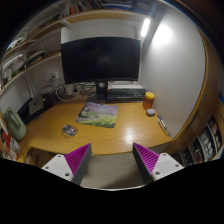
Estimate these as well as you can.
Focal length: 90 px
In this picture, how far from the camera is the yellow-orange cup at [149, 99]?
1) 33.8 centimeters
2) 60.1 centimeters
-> 2) 60.1 centimeters
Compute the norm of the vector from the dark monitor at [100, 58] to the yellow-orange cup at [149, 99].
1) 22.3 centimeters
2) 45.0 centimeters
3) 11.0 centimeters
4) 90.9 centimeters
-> 2) 45.0 centimeters
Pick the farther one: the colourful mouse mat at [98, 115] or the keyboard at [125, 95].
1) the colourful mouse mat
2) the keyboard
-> 2) the keyboard
